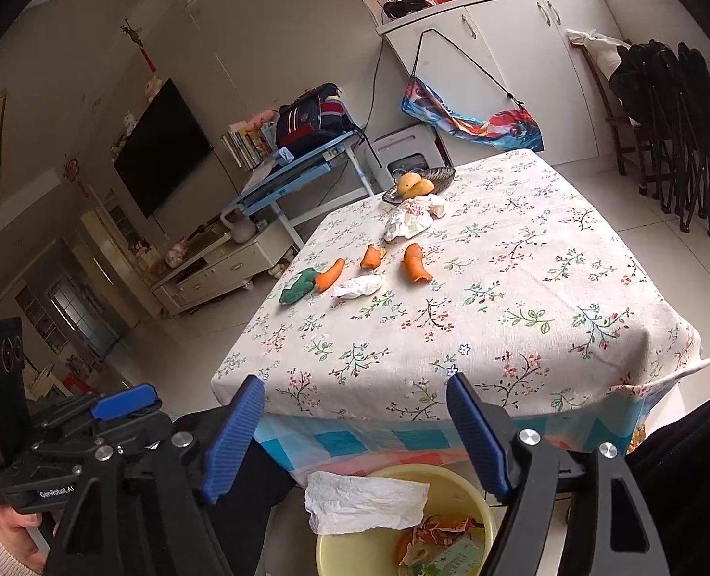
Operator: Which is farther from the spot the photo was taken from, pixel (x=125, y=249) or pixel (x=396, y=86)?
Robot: Pixel (x=125, y=249).
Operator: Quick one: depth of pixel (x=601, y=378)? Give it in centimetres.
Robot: The camera is 15.0 cm from pixel (x=601, y=378).
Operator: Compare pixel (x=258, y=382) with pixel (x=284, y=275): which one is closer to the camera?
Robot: Should be pixel (x=258, y=382).
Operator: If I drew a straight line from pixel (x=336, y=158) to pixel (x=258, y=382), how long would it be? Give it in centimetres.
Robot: Close to 135.1 cm.
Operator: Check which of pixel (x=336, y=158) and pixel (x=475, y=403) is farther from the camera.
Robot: Pixel (x=336, y=158), by depth.
